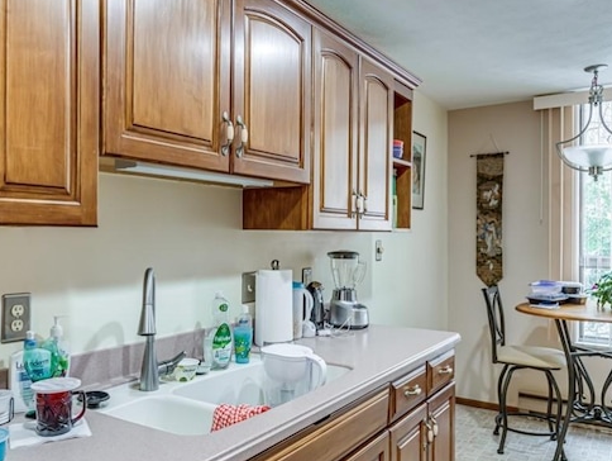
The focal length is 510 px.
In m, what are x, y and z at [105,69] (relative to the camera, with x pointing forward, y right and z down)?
(1.16, -0.46, -0.37)

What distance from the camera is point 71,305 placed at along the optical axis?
144 cm

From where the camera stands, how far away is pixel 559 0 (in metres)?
2.33

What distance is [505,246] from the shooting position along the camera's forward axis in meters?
4.16

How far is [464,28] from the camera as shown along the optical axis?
8.62ft

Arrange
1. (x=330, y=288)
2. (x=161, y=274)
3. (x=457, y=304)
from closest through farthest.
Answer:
(x=161, y=274) → (x=330, y=288) → (x=457, y=304)

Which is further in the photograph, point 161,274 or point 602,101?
point 602,101

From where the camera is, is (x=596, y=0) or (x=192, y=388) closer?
(x=192, y=388)

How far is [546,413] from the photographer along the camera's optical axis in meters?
3.83

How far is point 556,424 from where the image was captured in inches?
136

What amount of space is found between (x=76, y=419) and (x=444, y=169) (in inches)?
147

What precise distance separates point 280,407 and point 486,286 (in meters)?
3.23

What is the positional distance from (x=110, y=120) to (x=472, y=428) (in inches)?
138

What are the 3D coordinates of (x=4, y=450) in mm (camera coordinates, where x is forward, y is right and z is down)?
(973, -595, 433)

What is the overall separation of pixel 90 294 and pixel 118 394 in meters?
0.30

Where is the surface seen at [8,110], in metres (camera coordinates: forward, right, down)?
(0.98, -0.58, -0.23)

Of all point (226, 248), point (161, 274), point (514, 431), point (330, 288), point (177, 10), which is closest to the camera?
point (177, 10)

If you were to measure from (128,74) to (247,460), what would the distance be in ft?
3.08

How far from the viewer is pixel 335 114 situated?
212 cm

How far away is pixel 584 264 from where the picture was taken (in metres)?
3.91

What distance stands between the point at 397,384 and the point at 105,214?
115 cm

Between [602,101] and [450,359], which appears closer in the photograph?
[450,359]

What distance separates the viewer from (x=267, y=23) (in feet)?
5.63
